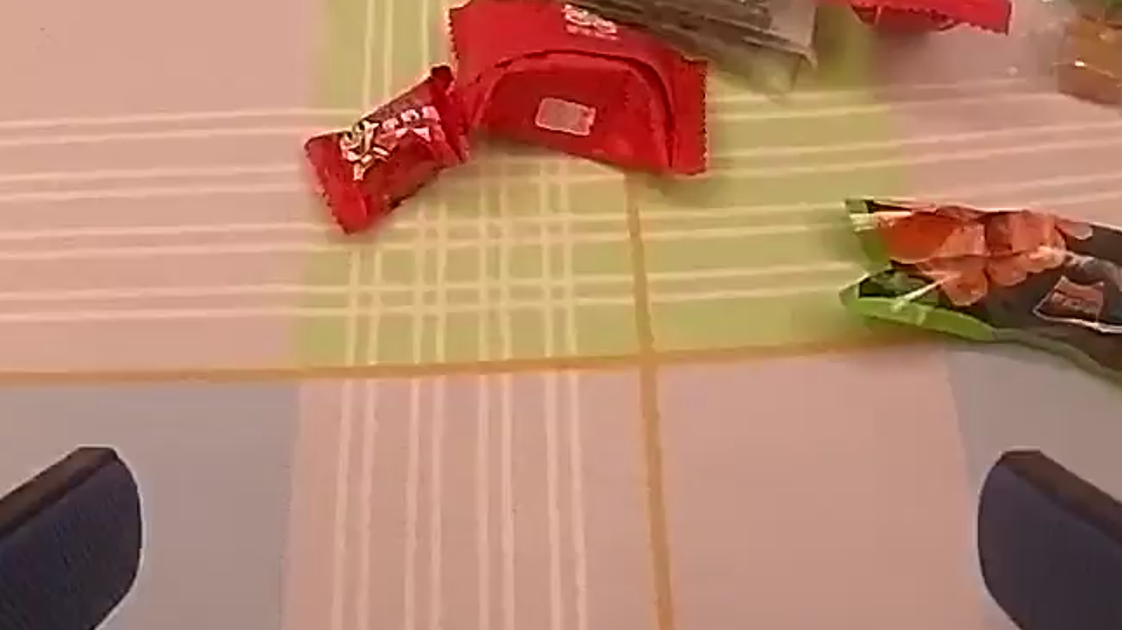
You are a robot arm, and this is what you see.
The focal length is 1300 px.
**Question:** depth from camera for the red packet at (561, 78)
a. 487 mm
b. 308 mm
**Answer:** b

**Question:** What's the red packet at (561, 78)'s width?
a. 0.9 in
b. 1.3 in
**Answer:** b

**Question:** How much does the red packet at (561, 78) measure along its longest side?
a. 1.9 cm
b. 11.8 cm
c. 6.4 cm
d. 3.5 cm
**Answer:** c

